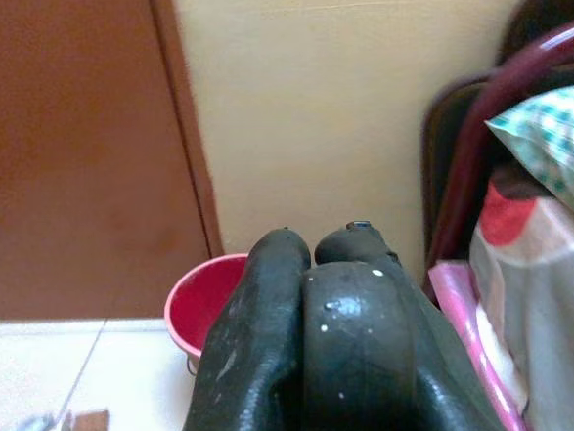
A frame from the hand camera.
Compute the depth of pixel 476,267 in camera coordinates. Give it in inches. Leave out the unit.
26.9

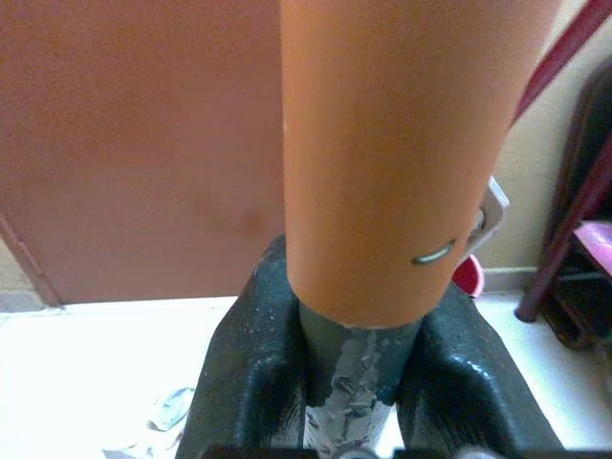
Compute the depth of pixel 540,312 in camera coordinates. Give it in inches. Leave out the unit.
39.9

